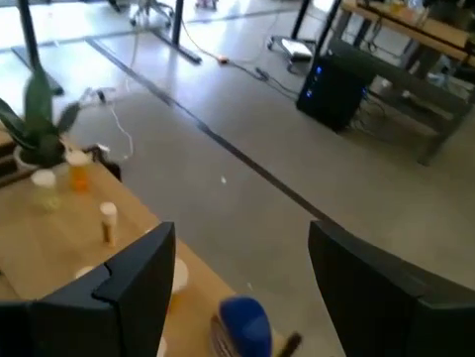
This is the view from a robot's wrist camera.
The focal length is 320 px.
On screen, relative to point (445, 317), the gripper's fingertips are higher.
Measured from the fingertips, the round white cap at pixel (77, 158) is 406 mm away.
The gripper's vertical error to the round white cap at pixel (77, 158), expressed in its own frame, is 75 mm down.
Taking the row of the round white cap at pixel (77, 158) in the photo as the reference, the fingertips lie below it.
